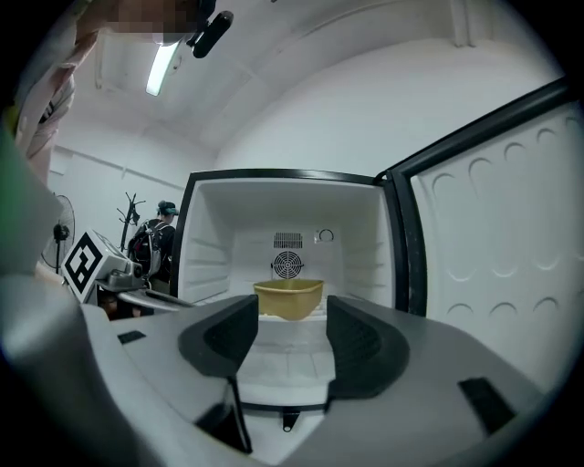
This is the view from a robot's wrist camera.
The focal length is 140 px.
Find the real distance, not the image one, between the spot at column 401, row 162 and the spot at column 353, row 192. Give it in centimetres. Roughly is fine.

Approximately 11 cm

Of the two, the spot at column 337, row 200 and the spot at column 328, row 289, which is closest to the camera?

The spot at column 337, row 200

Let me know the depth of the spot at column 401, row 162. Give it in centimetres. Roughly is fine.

Approximately 19 cm

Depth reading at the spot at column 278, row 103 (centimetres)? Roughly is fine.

Approximately 139 cm

